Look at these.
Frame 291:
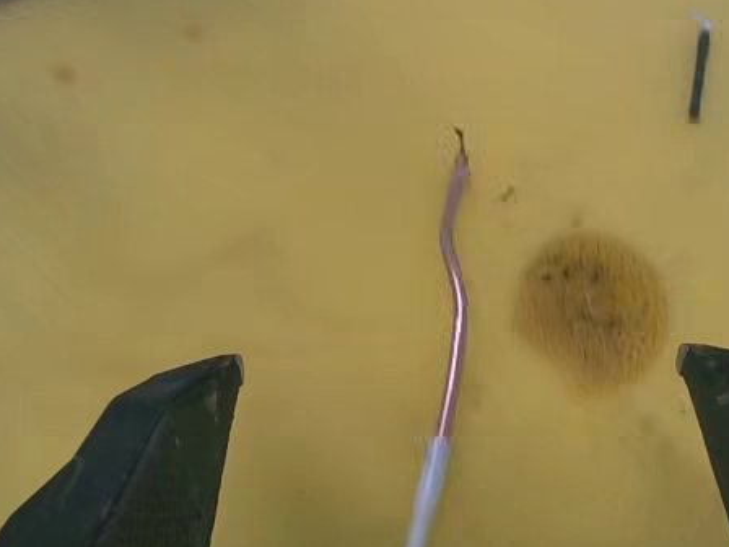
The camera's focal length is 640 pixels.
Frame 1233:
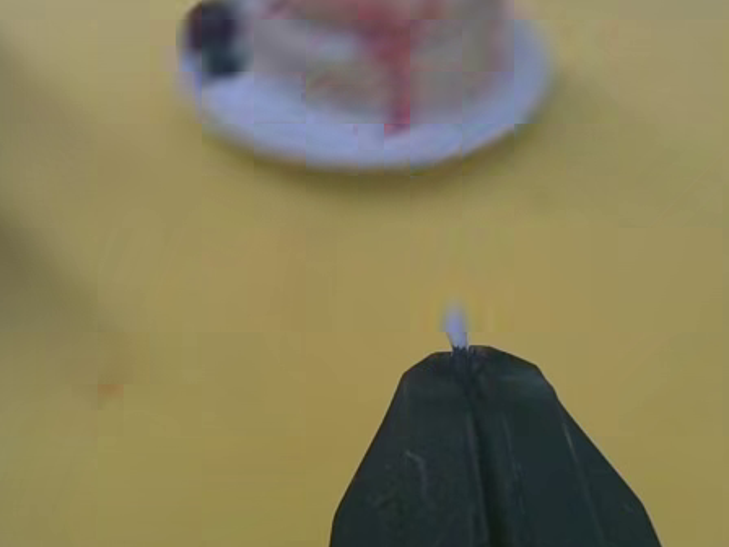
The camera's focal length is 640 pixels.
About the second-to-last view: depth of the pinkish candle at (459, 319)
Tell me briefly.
Roughly 5.3 inches from the viewpoint.
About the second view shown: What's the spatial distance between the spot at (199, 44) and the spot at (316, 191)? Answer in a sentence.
My estimate is 2.4 inches.
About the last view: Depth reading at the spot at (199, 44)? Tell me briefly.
Roughly 7.9 inches.
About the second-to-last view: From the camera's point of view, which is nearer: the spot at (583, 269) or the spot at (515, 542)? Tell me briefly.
Closer: the spot at (515, 542)
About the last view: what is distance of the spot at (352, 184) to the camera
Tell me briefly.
Roughly 7.4 inches.
